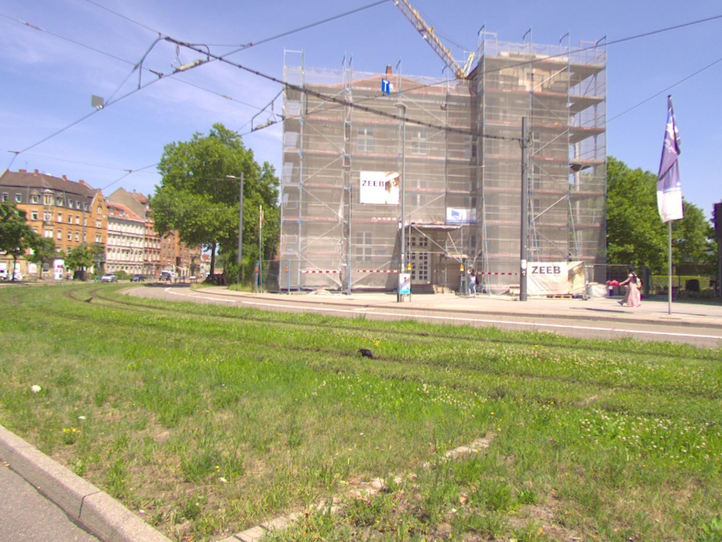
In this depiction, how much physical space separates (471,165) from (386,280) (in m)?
9.02

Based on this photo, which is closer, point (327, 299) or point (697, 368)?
point (697, 368)

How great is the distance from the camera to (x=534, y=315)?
18333mm

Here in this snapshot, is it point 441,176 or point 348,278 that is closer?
point 348,278

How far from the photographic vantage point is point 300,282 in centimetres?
3315

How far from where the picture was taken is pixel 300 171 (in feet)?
110

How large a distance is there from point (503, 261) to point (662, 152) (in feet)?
60.1

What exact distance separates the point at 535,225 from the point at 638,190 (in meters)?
31.9

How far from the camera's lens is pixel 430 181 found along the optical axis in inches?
1429

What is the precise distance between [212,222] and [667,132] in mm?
45358

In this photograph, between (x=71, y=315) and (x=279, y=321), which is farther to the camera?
(x=71, y=315)

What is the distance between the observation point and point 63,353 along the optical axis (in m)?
9.75

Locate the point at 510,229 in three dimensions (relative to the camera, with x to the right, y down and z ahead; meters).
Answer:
(9.66, -2.61, 35.47)

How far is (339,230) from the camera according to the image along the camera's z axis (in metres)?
35.3

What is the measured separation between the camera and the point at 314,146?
115 feet

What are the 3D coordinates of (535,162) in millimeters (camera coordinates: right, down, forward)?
(10921, -6612, 34286)

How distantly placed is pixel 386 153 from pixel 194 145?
29.6 meters

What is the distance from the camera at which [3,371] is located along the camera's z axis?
298 inches

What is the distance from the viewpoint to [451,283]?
36.4m

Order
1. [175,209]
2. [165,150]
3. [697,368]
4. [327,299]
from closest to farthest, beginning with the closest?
1. [697,368]
2. [327,299]
3. [175,209]
4. [165,150]

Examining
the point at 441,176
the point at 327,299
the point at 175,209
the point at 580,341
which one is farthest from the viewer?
the point at 175,209

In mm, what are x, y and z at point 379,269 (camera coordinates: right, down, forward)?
(1206, -81, 35634)

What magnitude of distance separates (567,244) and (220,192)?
38318mm
